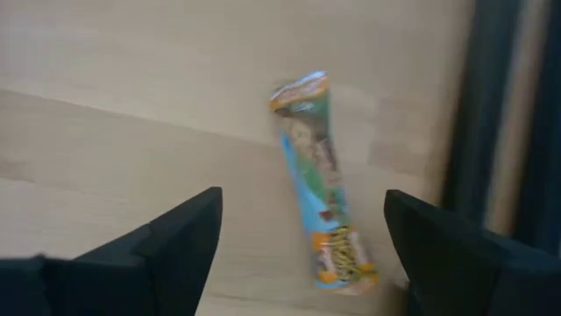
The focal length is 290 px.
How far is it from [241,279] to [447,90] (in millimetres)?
184

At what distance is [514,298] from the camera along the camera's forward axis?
57 millimetres

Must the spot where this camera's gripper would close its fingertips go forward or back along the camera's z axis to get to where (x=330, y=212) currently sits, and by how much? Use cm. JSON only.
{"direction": "forward", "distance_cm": 5.5}

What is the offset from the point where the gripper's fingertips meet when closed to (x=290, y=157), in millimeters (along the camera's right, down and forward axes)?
(-4, -18, 62)

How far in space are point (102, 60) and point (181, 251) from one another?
0.504 feet

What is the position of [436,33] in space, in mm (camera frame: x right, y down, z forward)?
(107, -84, 191)

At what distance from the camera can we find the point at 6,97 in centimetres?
16.2

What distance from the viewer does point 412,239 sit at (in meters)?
0.09

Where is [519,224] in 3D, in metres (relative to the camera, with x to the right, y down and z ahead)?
(0.152, 0.043, 0.177)

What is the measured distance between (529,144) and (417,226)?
0.15 m

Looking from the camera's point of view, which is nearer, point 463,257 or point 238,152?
point 463,257

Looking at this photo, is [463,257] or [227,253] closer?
[463,257]

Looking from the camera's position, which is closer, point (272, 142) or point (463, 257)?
point (463, 257)

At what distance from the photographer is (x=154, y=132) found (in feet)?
0.56

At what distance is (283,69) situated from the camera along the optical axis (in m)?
0.18

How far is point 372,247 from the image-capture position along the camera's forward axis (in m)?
0.18

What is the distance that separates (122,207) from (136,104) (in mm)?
63

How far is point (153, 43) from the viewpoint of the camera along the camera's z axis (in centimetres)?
17.2

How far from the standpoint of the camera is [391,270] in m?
0.18

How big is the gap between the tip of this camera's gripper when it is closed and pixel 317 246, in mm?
68

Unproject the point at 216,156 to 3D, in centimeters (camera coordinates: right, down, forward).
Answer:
(-3.9, 0.0, 17.5)

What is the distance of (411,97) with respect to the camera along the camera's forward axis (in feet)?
0.62

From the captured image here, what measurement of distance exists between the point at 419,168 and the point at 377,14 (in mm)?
107

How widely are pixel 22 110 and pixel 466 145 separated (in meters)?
0.27

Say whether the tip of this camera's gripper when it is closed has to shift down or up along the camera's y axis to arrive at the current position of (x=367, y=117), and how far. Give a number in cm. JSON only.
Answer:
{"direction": "up", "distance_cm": 4.4}
